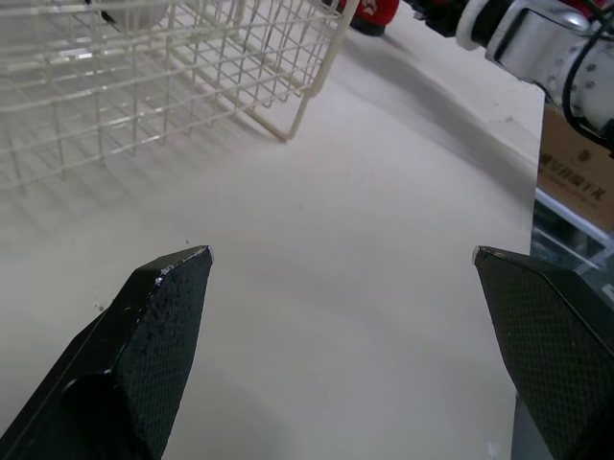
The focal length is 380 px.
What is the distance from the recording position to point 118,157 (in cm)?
18.3

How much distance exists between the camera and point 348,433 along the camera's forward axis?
0.14 metres

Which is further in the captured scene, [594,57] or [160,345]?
[594,57]

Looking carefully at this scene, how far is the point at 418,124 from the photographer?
323 mm

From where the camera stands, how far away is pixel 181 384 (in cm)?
8.0

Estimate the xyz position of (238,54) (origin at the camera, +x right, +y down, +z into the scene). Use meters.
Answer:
(-0.052, -0.126, 0.271)

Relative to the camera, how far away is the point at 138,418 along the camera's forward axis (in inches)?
2.41

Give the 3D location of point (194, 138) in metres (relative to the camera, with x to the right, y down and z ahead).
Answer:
(-0.065, -0.051, 0.210)

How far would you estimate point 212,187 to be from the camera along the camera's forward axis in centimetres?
19.4

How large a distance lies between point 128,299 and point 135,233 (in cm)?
10.4

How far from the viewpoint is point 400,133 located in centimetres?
30.1

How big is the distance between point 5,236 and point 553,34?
0.38 metres

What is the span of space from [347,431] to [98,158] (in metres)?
0.16

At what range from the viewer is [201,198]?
18.7 cm

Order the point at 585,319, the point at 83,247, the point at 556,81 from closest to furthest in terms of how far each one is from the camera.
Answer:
the point at 585,319
the point at 83,247
the point at 556,81

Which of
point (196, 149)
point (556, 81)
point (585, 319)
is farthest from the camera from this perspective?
point (556, 81)

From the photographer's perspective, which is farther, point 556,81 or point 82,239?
point 556,81

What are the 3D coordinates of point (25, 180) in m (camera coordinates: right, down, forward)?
(-0.119, -0.020, 0.156)

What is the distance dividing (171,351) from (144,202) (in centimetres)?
11.7

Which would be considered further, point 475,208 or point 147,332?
point 475,208

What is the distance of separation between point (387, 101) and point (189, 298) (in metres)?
0.29

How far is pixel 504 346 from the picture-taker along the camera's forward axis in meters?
0.09

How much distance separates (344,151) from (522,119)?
284 millimetres
